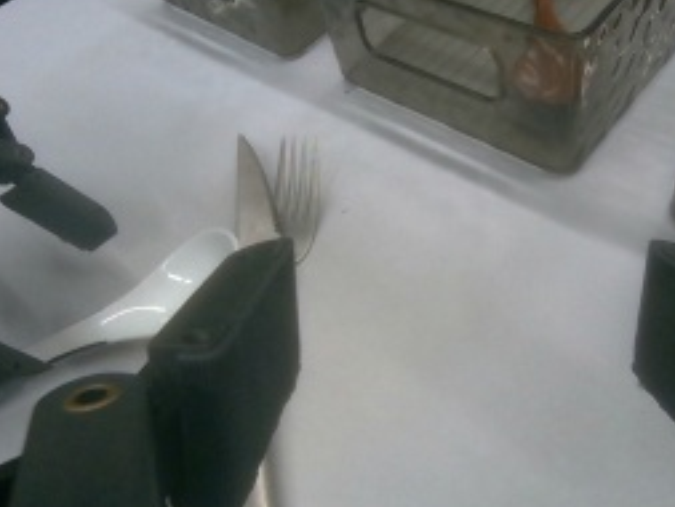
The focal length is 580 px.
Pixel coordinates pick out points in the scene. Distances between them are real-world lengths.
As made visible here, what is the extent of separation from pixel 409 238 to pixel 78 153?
212 mm

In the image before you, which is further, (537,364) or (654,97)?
(654,97)

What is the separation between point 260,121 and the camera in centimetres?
33.4

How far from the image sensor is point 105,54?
0.414 meters

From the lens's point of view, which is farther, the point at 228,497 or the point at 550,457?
the point at 550,457

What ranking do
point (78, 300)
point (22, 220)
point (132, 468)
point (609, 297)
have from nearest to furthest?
point (132, 468) → point (609, 297) → point (78, 300) → point (22, 220)

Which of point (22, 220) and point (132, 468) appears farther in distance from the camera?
point (22, 220)

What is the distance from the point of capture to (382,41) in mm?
296

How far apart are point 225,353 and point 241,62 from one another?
1.088 ft

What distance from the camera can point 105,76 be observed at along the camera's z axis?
399 mm

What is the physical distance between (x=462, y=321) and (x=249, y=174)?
0.429ft

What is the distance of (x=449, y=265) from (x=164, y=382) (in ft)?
0.622

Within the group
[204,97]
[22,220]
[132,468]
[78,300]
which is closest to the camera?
[132,468]

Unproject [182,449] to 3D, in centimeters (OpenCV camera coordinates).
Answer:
(-1.8, 2.3, 7.1)

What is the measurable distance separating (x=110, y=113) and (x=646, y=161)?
30.8cm

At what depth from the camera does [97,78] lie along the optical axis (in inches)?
15.69

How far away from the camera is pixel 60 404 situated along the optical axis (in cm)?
6.9

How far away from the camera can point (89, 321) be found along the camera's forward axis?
269mm

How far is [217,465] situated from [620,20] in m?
0.220

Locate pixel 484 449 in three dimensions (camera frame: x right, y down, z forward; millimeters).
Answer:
(52, 69, 200)

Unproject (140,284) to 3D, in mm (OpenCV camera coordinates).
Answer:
(-91, 14, 288)

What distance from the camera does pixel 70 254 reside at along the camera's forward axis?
0.311m

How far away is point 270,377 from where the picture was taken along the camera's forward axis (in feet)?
0.277
